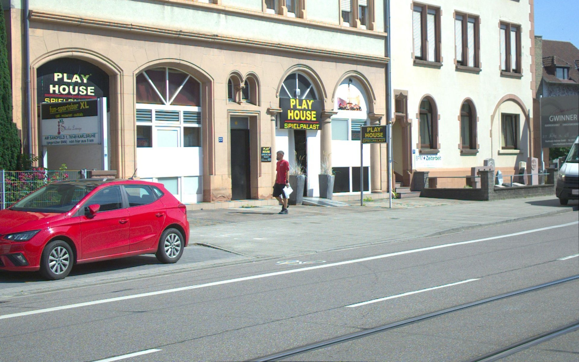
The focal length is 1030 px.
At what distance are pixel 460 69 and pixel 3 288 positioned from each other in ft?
91.8

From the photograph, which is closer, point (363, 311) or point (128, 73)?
point (363, 311)

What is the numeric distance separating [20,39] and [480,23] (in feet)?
74.8

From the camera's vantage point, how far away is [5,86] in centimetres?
2312

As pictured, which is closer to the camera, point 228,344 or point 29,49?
point 228,344

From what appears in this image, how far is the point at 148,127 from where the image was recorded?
27.5 meters

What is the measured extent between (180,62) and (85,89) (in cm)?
320

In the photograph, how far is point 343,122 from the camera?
3444 cm

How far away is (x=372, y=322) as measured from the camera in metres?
10.3

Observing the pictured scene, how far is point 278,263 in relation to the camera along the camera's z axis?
1848cm

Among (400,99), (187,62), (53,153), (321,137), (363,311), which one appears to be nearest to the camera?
(363,311)

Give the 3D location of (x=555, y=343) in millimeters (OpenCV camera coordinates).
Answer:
(2298, 1416, 8857)

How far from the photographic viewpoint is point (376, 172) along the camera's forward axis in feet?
117

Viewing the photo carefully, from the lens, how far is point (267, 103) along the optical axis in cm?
3098

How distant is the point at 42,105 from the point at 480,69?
857 inches

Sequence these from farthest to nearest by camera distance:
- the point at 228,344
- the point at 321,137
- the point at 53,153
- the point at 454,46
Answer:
1. the point at 454,46
2. the point at 321,137
3. the point at 53,153
4. the point at 228,344

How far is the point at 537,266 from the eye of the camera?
52.0ft

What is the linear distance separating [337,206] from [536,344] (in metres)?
22.8

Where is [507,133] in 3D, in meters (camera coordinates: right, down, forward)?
(9.26, -1.84, 43.44)

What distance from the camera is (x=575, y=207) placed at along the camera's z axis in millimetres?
34578

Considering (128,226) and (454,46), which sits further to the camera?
(454,46)

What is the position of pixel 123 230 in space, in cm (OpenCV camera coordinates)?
(-263, 84, 1650)

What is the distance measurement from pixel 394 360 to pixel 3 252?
336 inches
